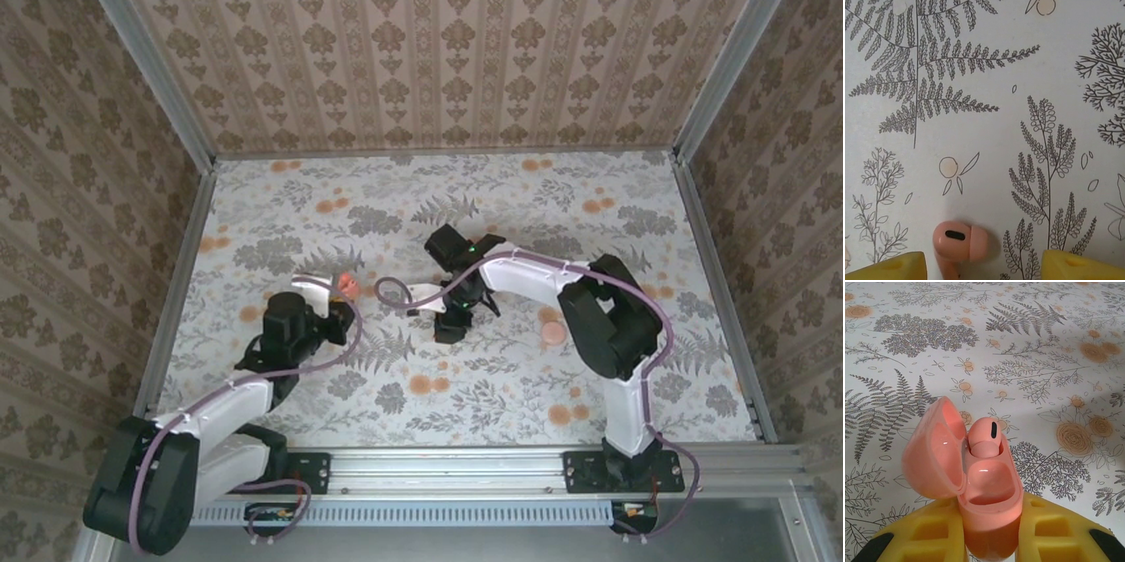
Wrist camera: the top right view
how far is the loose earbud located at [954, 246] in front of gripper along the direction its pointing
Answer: 0.4 in
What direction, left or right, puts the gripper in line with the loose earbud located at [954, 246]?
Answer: Left
